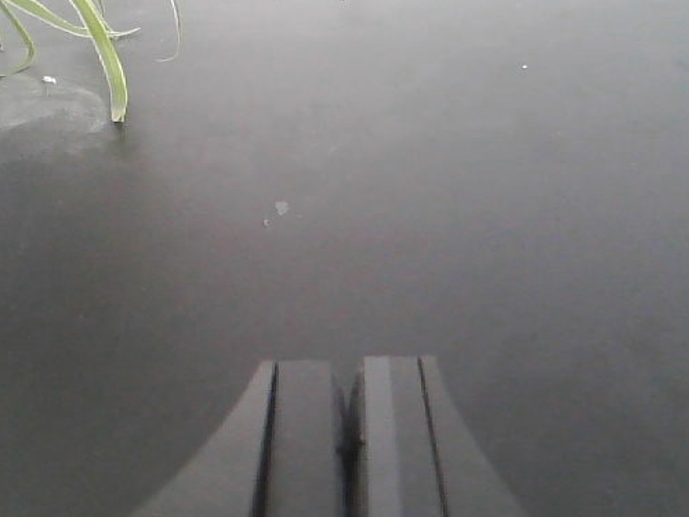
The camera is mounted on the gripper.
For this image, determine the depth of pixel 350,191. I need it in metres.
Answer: 0.421 metres
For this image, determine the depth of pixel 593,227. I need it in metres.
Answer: 0.382 metres
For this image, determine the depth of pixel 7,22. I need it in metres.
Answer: 0.676 metres
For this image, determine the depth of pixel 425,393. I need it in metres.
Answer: 0.105 metres
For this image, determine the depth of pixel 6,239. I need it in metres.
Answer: 0.393 metres
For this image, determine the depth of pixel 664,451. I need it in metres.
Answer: 0.266 metres
